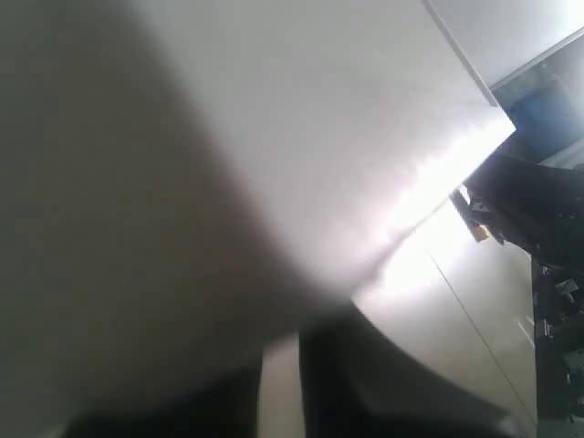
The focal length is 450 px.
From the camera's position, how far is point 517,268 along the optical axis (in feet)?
4.128

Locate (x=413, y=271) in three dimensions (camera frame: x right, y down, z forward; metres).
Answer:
(0.183, 0.107, 0.665)

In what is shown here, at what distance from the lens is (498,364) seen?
0.739 m

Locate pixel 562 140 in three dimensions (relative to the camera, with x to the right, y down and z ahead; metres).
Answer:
(1.639, -0.353, 2.733)

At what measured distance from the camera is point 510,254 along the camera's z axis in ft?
4.179

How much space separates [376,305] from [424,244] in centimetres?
27.3

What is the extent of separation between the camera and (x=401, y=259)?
65.7 cm

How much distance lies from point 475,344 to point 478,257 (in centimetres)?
32.8

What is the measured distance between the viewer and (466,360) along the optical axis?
0.639 m

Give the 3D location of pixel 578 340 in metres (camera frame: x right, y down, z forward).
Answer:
(0.631, 0.312, 0.995)

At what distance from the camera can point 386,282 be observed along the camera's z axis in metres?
0.583

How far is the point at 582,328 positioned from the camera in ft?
3.288

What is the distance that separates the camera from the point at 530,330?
101.4cm

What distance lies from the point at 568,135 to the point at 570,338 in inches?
83.41

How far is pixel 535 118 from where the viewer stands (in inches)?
107.69

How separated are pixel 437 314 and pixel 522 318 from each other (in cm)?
48.6
